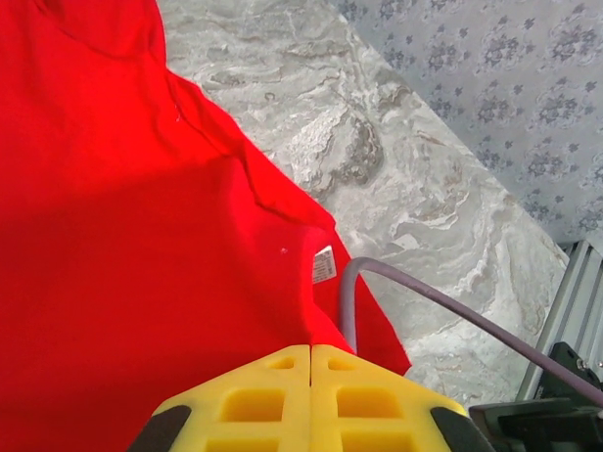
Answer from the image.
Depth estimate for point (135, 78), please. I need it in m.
0.377
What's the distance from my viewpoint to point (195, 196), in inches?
13.7
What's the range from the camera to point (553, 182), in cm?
58.7
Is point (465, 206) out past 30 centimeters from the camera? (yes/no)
yes
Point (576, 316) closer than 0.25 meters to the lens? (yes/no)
no
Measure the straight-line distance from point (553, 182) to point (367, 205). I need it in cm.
35.0
